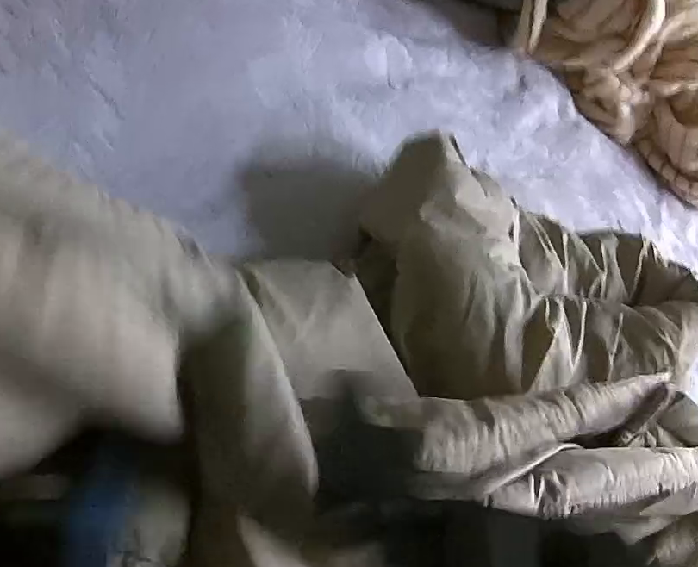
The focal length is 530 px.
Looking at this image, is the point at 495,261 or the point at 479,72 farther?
the point at 479,72

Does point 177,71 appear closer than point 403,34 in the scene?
Yes

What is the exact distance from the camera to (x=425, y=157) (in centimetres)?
22.0

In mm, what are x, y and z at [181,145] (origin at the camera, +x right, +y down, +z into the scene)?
(-73, -62, 223)

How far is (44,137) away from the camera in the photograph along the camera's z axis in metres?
0.189

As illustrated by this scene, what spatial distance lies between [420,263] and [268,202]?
0.076 meters

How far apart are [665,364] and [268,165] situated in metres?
0.239

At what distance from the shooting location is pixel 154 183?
0.209m

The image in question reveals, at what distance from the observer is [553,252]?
27.3 cm

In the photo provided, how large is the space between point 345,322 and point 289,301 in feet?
0.075

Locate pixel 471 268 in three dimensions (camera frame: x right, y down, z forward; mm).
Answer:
(48, -5, 203)

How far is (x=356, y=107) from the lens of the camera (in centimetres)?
29.1

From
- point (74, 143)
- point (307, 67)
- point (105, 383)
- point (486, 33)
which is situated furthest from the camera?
point (486, 33)

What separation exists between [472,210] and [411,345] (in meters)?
0.060

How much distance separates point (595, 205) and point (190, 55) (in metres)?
0.323

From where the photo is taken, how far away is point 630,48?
0.359m

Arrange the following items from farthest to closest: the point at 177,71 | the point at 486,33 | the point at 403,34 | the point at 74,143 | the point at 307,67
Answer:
the point at 486,33, the point at 403,34, the point at 307,67, the point at 177,71, the point at 74,143

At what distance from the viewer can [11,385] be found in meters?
0.089

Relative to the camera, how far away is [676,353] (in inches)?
10.23

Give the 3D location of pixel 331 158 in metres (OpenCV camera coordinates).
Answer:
(-0.008, -0.063, 0.265)

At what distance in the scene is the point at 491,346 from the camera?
0.202 meters

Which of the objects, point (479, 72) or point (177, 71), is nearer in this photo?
point (177, 71)

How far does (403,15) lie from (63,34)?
0.254 metres
